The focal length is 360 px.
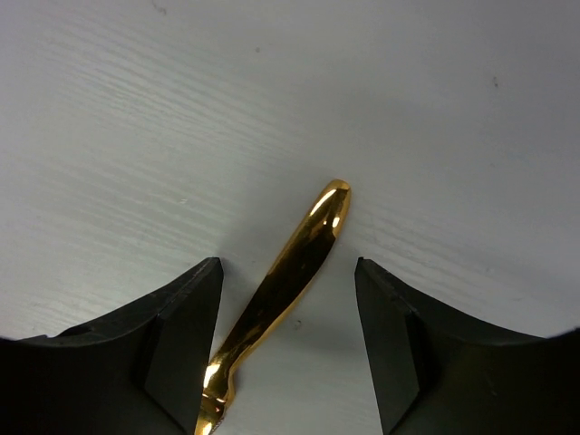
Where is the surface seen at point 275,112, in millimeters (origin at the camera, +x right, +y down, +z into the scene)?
(-4, -42, 145)

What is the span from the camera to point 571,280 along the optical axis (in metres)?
0.151

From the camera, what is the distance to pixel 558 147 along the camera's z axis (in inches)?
5.76

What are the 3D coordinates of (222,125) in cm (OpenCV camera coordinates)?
(-2.6, -3.7, 14.6)

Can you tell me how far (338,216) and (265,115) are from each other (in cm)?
5.1

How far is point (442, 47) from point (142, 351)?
0.495 feet

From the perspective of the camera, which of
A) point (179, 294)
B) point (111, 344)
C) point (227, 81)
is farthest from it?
point (227, 81)

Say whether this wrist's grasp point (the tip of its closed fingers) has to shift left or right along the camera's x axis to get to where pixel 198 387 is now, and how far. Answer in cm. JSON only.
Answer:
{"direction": "left", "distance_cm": 2.8}

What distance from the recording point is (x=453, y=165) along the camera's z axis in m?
0.147

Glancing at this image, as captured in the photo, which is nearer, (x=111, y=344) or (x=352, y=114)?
(x=111, y=344)

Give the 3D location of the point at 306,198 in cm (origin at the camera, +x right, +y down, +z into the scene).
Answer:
(0.8, -0.7, 14.8)

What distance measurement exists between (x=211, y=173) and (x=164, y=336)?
0.260ft

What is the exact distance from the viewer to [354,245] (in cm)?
15.0

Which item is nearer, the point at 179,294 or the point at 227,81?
the point at 179,294

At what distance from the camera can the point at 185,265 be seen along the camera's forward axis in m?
0.150

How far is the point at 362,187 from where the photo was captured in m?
0.148

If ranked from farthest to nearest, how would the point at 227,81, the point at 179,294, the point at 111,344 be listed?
the point at 227,81, the point at 179,294, the point at 111,344

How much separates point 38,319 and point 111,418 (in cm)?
11.6

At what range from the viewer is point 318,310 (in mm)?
152

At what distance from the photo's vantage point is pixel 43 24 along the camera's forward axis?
0.142 metres

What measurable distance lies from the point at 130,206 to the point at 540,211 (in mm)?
172

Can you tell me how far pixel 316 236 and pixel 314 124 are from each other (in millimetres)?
46

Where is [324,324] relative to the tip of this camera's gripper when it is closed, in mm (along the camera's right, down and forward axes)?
(16, 26, 4)

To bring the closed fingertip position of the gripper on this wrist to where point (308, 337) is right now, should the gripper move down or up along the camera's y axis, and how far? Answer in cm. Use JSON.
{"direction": "down", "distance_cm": 3.1}

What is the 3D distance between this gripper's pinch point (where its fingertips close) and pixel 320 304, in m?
0.022

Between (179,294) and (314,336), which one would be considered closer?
(179,294)

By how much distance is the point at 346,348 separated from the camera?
15.3 cm
